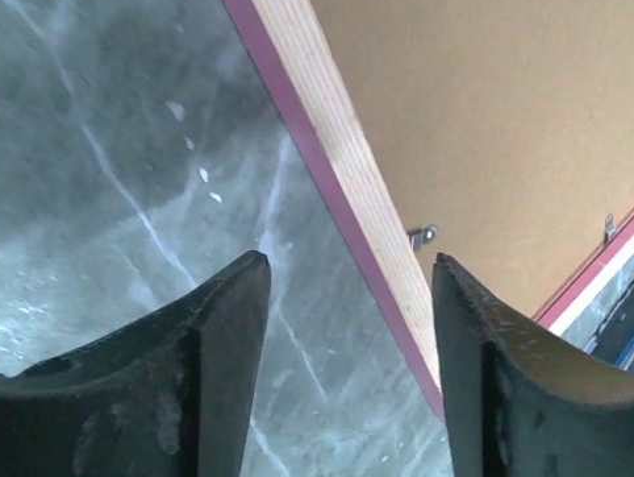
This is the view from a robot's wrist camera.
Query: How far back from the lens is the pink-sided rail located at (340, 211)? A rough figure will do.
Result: about 8 inches
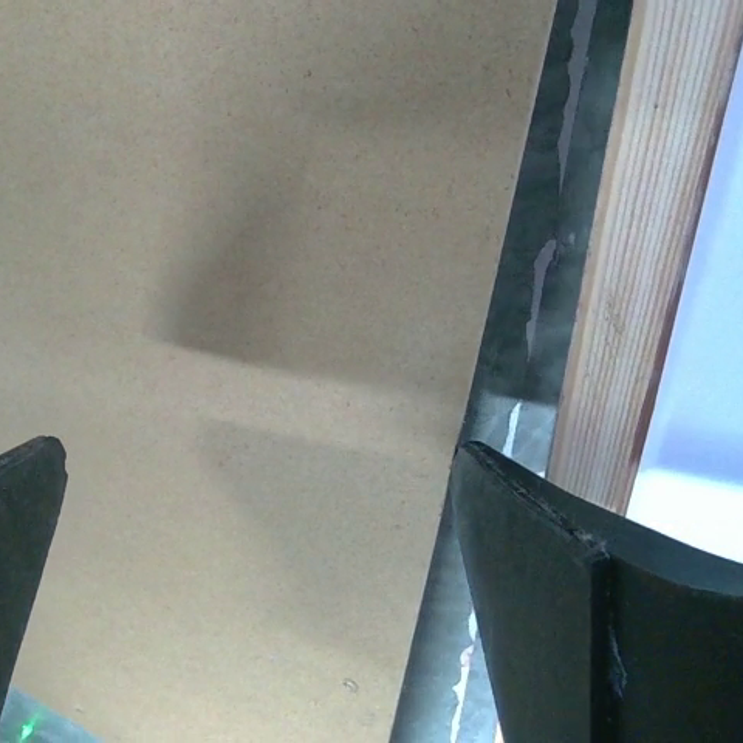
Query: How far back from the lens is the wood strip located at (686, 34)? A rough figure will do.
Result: about 4 inches
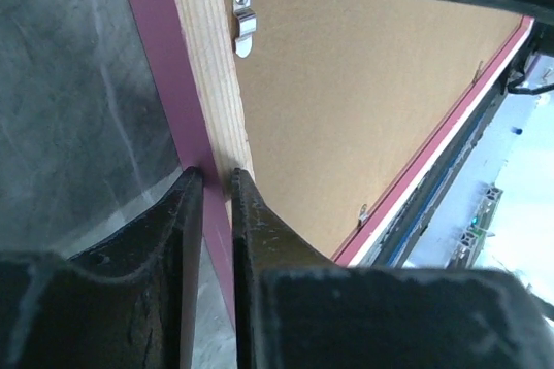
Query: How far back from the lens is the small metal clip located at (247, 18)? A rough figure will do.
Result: about 6 inches
